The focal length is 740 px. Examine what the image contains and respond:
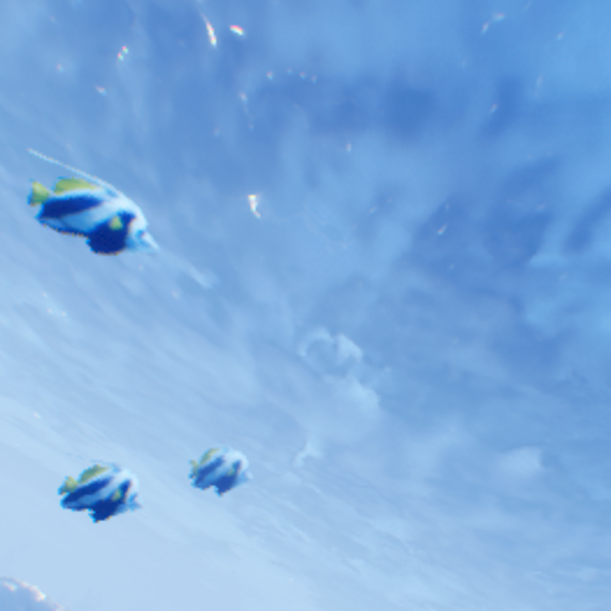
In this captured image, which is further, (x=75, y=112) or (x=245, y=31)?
(x=75, y=112)

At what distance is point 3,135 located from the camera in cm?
1891

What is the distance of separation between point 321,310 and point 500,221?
6.04 metres

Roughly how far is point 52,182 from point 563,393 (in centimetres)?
1276

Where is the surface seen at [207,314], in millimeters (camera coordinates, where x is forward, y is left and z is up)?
(20826, 2467, -453)

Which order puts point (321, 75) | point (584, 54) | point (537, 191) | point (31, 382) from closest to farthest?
point (584, 54) < point (537, 191) < point (321, 75) < point (31, 382)

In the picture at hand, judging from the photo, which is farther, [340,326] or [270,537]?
[270,537]

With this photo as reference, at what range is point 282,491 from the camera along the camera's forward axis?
30630mm

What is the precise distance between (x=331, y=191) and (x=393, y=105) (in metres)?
2.61

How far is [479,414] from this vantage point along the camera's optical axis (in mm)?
17490

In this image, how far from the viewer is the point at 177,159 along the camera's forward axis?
15999mm

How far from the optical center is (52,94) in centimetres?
1657

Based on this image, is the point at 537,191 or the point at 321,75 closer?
the point at 537,191

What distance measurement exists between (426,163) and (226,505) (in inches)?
1117

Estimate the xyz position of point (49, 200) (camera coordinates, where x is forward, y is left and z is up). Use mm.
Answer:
(5189, 1540, 569)

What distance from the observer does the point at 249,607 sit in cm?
6526

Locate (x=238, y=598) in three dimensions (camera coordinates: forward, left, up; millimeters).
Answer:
(63634, 6033, -26060)

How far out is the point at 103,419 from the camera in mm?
34928

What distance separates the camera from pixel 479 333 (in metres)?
15.0

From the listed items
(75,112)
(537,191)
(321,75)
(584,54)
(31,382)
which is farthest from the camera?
(31,382)

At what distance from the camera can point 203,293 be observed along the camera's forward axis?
787 inches

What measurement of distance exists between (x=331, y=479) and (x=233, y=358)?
6.95 metres

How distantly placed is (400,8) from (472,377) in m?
8.23
